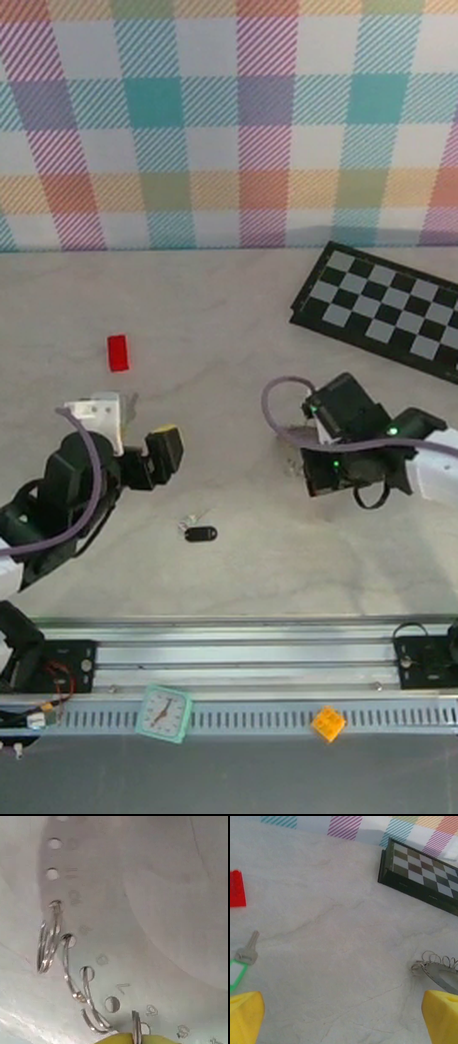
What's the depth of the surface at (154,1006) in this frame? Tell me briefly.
It's roughly 17.7 cm from the lens.

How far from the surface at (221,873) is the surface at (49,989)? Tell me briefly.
Somewhere around 10.2 cm.

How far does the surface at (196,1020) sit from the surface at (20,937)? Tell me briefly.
About 9.7 cm apart.

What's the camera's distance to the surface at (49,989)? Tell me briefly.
It's roughly 18.8 cm from the lens.

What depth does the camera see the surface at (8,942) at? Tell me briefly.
It's 19.1 cm away.

